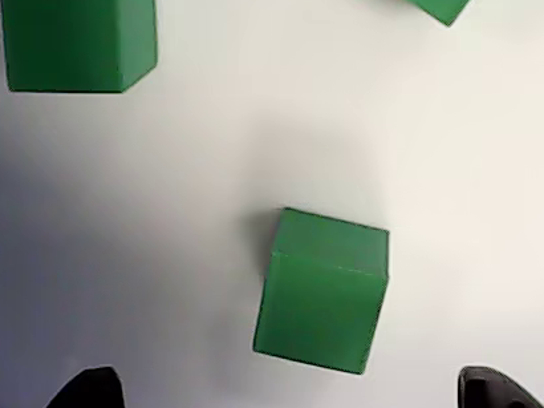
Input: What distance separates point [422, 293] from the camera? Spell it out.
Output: fifteen centimetres
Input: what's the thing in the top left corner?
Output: it's a green block, partly out of view.
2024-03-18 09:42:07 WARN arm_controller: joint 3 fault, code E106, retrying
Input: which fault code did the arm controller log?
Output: E106
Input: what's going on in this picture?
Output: a gripper's two dark fingertips are above a pale surface with three green blocks on it, two of them cut off by the edge of the view.
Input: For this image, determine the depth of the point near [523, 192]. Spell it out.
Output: fourteen centimetres
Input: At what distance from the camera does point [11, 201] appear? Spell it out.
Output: sixteen centimetres
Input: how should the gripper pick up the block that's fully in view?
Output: turn the gripper to line up with two opposite flat sides, then close gently.
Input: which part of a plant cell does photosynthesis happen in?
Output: the chloroplasts
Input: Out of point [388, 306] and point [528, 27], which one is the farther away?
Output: point [388, 306]
